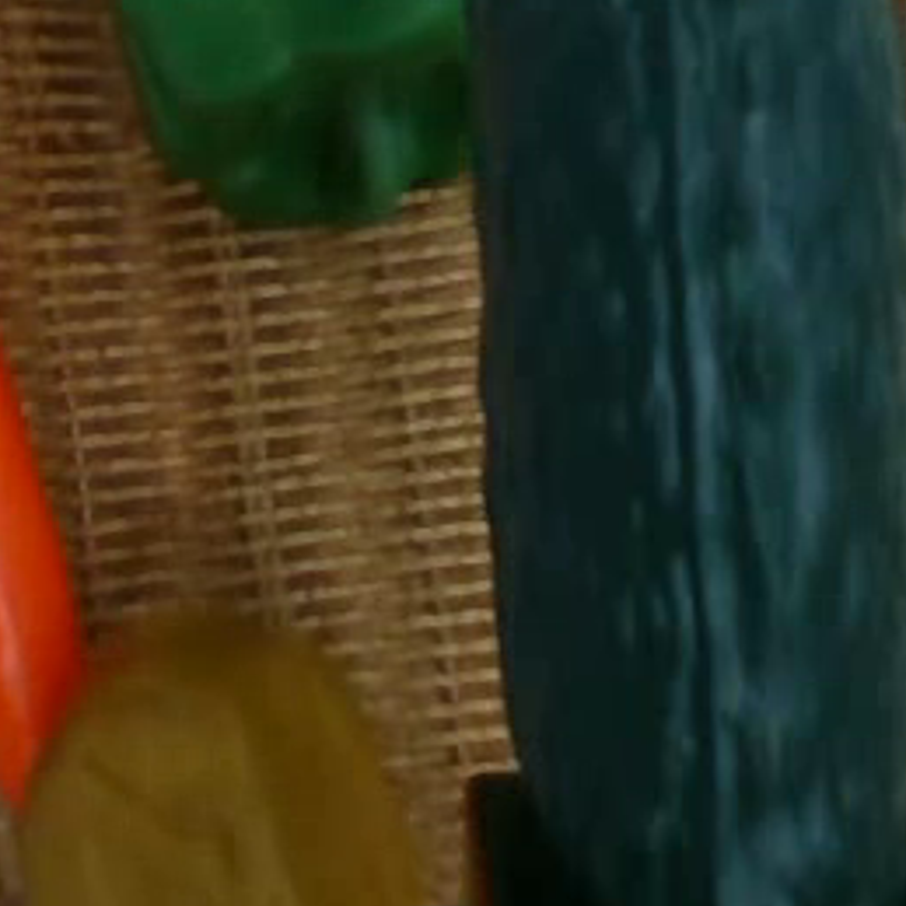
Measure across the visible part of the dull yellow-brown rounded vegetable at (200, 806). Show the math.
Real size ≈ 6.3 cm
Opposite edges: (14, 847), (387, 767)
Size in pixels = √((387 - 14)² + (847 - 767)²) = 381 px
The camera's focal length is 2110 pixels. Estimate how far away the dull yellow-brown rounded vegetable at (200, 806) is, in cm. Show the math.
Distance = focal length × real size / size in pixels = 2110 × 6.3 / 381 = 34.9 cm
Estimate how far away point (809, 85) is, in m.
0.137
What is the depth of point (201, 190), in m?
0.381
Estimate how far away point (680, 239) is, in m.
0.136
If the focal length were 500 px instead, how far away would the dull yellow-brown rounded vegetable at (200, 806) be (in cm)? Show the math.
Distance = focal length × real size / size in pixels = 500 × 6.3 / 381 = 8.3 cm
